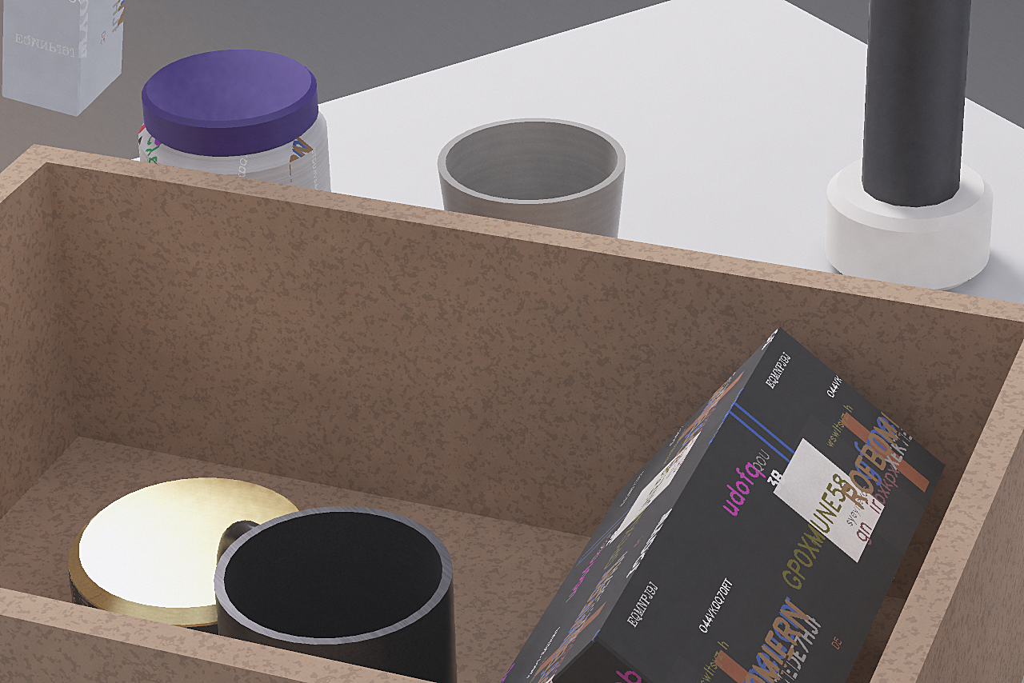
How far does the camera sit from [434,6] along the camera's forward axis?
364.7cm

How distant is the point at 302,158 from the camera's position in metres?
1.09

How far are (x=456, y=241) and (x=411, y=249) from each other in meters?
0.02

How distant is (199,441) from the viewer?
1.08 meters

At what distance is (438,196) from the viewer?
126.6 cm

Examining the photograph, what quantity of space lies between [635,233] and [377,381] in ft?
0.76

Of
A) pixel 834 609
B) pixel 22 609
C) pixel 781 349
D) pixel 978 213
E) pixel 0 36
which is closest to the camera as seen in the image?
pixel 22 609

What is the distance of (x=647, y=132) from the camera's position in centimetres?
131.5

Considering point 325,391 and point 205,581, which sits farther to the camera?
point 325,391

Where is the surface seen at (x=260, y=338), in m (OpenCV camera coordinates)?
(-0.091, -0.001, 1.042)

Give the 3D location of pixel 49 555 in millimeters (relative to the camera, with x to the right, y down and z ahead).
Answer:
(-165, 76, 1030)

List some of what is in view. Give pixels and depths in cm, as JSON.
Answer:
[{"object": "mug", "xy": [342, 589], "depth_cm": 90.5}]

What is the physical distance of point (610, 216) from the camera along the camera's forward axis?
1.05 m

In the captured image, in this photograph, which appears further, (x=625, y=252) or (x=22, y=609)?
(x=625, y=252)

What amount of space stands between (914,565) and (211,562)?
239 millimetres

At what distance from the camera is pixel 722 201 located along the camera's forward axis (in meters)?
1.26

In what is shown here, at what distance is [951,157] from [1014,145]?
0.446 ft

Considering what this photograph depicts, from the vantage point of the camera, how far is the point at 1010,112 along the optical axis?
131.99 inches
